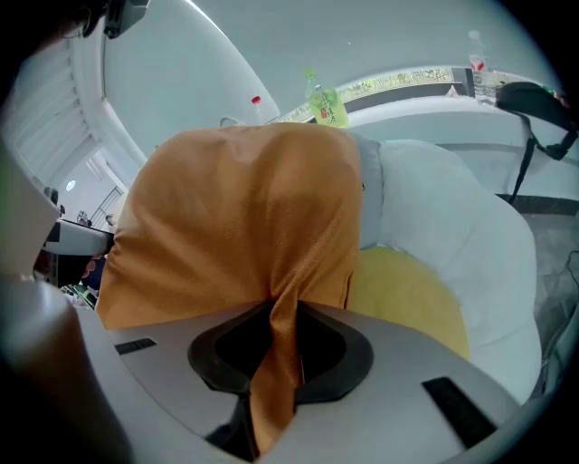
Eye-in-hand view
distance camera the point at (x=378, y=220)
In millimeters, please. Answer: About 268 mm.
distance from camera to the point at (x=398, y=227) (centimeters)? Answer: About 22.4 cm.
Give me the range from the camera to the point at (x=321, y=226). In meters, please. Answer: About 0.110 m.
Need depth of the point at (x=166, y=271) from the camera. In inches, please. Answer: About 4.2 in.
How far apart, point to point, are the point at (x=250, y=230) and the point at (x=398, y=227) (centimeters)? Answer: About 27.1 cm.
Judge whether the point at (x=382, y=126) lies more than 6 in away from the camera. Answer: Yes.
